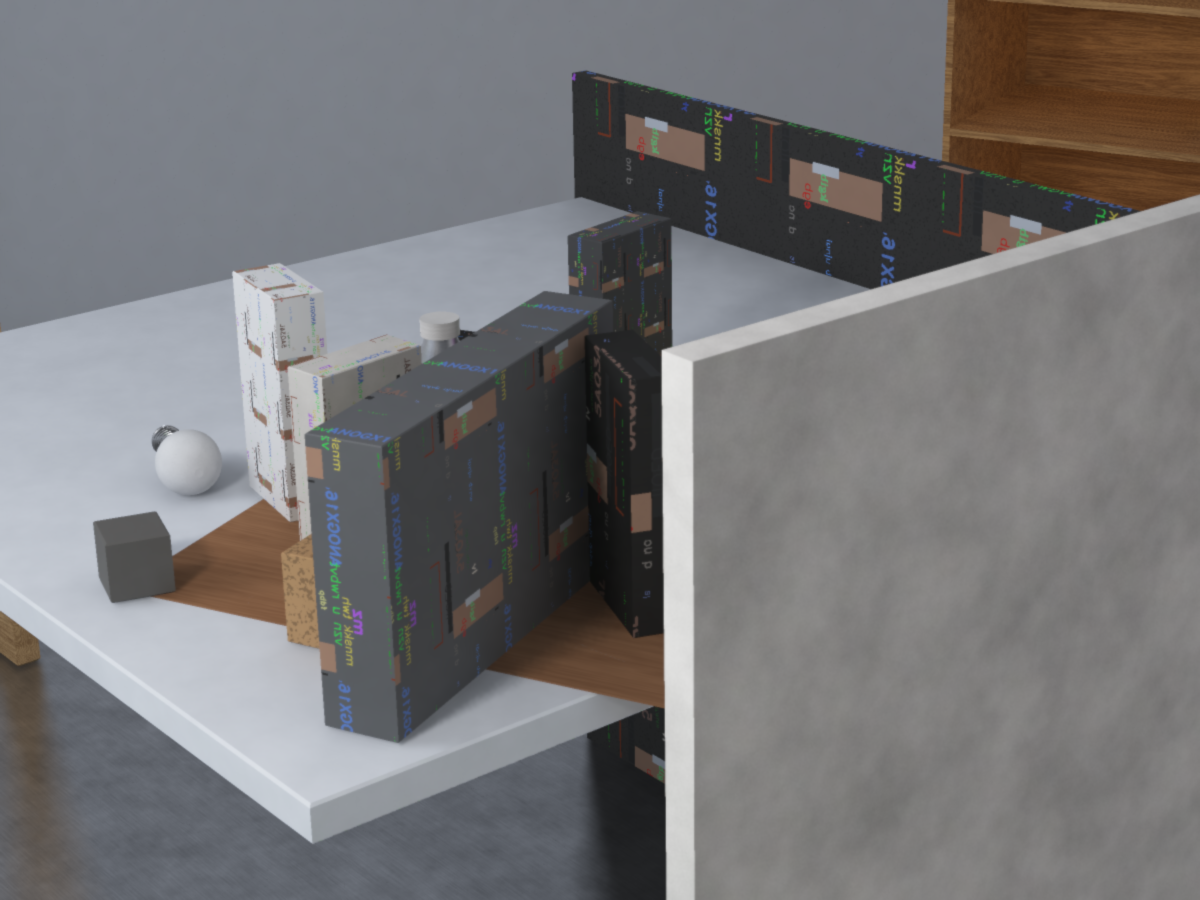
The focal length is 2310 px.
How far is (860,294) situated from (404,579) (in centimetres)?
46.6

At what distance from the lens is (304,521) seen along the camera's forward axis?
1661 mm

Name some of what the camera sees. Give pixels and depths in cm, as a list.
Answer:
- cube [134,556]: 164.5 cm

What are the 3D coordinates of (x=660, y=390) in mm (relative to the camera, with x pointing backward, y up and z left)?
(-1524, 39, -40)

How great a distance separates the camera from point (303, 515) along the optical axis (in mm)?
1660

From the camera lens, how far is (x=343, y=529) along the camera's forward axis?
1.413 m

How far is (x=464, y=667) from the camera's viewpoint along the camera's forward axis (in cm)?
151.6

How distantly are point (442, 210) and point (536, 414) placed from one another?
305.0 cm

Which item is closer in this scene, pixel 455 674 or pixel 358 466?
pixel 358 466

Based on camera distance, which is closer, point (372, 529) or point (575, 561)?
point (372, 529)

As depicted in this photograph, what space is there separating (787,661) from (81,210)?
11.507 ft

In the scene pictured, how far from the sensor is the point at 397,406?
4.728 ft

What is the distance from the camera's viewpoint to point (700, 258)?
94.87 inches

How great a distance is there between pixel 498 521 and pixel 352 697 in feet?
0.516

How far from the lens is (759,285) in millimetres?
2321

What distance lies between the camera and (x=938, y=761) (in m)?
1.164

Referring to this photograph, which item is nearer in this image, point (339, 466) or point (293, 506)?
point (339, 466)

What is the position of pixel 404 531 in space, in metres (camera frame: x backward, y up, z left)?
(-1.418, -0.050, 0.120)
